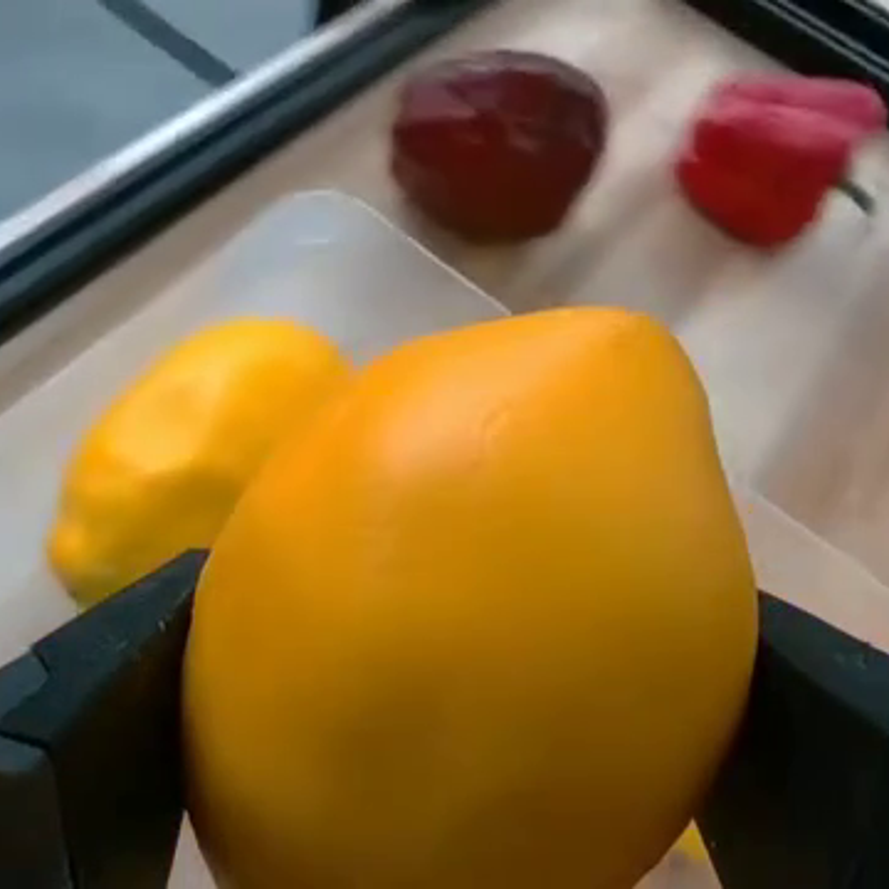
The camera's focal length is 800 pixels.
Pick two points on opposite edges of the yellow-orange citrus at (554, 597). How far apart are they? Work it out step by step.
Real span ≈ 5.5 cm
Edge pixels: (196, 597), (756, 597)
Apparent span = 756 - 196 = 560 px
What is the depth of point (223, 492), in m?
0.196
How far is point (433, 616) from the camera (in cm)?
6.7
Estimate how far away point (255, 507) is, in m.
0.081
